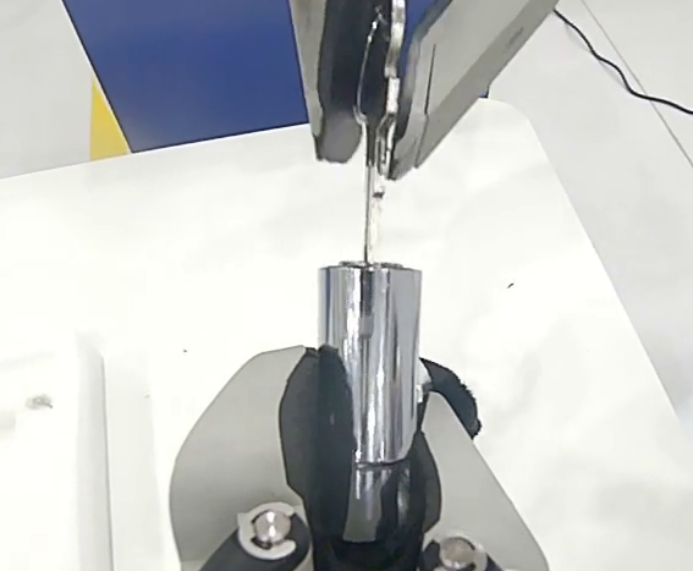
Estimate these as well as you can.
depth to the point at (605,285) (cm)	46.8
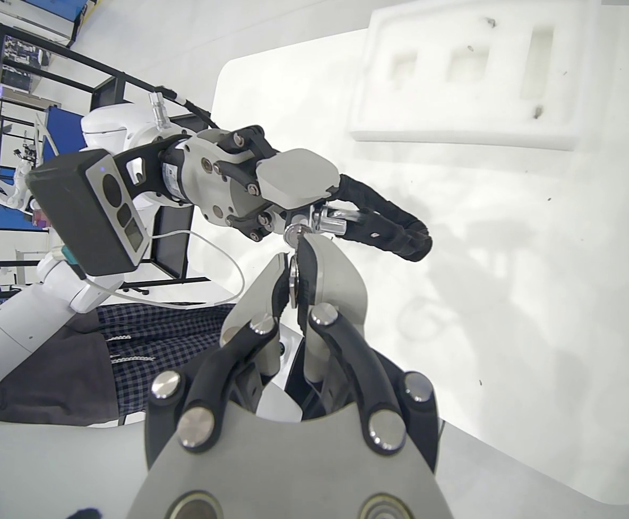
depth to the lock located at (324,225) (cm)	16.0
